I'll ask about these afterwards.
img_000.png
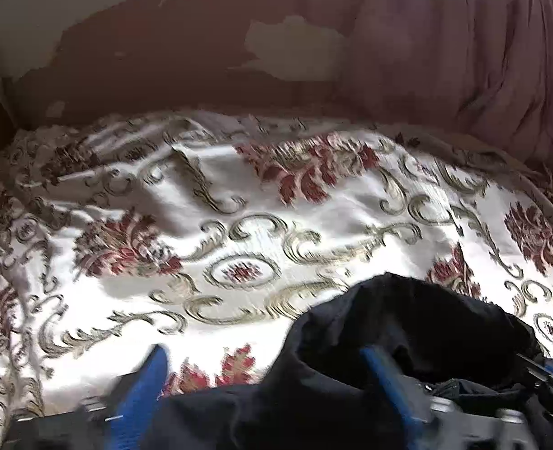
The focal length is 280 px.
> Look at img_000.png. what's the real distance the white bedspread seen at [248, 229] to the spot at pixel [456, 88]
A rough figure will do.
I get 574 millimetres.
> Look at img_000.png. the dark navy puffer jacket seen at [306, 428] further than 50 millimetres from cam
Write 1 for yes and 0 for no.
1
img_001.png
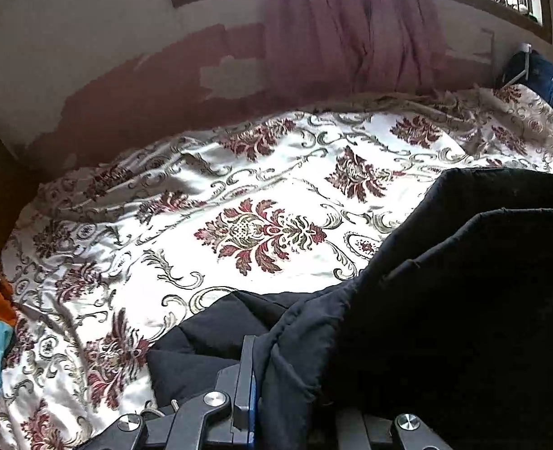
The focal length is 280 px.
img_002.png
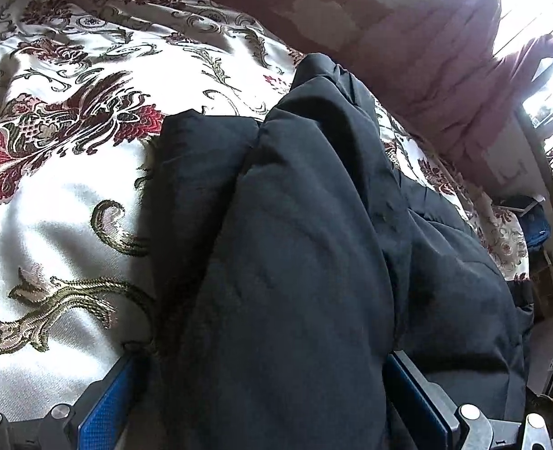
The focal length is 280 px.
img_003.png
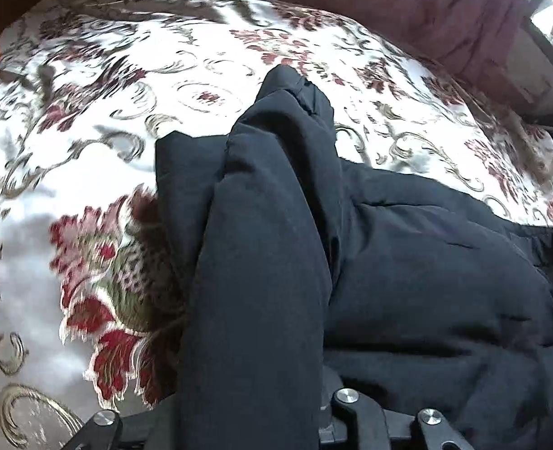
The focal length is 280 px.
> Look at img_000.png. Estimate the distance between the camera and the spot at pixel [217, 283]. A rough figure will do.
I'd say 279 millimetres.
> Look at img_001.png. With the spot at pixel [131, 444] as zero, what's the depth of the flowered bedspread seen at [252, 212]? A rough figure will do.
Something like 401 millimetres.
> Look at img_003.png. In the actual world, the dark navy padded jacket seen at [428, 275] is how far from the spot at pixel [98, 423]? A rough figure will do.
That's roughly 157 millimetres.
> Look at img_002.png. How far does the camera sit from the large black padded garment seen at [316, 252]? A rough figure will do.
About 88 millimetres.
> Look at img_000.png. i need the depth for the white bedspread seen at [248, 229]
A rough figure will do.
It's roughly 344 millimetres from the lens.
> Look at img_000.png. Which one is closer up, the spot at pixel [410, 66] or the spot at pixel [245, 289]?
Pretty sure it's the spot at pixel [245, 289].
